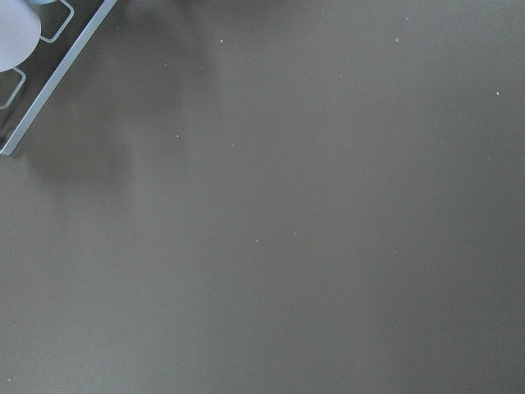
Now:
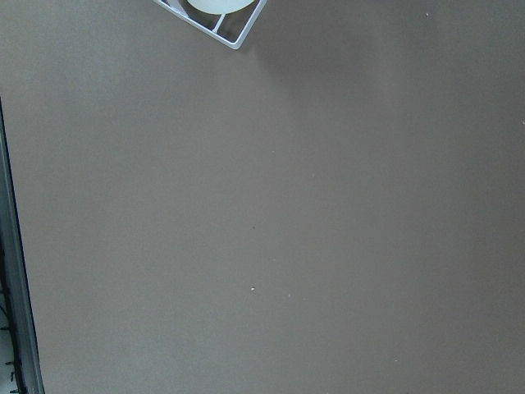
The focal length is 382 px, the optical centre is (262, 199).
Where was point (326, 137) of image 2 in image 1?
[83, 243]
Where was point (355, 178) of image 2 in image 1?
[107, 283]
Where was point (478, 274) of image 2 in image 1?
[213, 381]
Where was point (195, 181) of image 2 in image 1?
out of view
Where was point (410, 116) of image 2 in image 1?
[159, 229]
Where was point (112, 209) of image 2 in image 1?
out of view
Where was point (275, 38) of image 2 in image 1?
[43, 148]
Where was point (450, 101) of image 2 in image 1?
[194, 218]
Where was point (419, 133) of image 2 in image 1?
[166, 245]
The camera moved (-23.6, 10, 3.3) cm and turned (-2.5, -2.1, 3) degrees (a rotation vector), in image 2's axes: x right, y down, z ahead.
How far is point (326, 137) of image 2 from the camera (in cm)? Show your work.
In image 1: (83, 243)
Lens distortion: small
With the camera's turn undone = (83, 243) rotated by (2.5, 2.1, -3) degrees = (103, 234)
Disparity in x = 103 - 326 = -223 px
Pixels from centre = 103 - 262 = -159 px
Depth = (focal length · move right - pixels from centre · move ahead) / disparity = (382 · (-23.6) - (-159) · 3.3) / (-223) = (-9015.2 - (-524.7)) / (-223) = -8490.5 / (-223) = 38.1 cm
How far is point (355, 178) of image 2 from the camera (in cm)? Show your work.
In image 1: (107, 283)
Lens distortion: small
With the camera's turn undone = (107, 283) rotated by (2.5, 2.1, -3) degrees = (128, 272)
Disparity in x = 128 - 355 = -227 px
Pixels from centre = 128 - 262 = -134 px
Depth = (focal length · move right - pixels from centre · move ahead) / disparity = (382 · (-23.6) - (-134) · 3.3) / (-227) = (-9015.2 - (-442.2)) / (-227) = -8573 / (-227) = 37.8 cm
